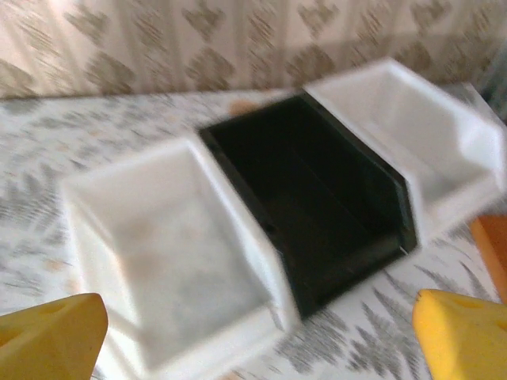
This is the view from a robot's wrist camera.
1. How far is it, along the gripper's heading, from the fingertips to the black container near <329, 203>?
around 215 millimetres
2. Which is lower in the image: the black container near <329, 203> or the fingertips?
the fingertips
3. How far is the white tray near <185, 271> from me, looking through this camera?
around 279 millimetres
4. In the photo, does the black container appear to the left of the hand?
no
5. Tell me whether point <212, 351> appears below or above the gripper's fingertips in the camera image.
below
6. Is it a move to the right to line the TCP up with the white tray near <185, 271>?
no
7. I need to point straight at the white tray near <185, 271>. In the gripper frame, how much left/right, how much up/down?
left: 63 millimetres / down: 113 millimetres
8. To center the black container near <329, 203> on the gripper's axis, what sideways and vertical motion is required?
right: 77 millimetres / down: 77 millimetres
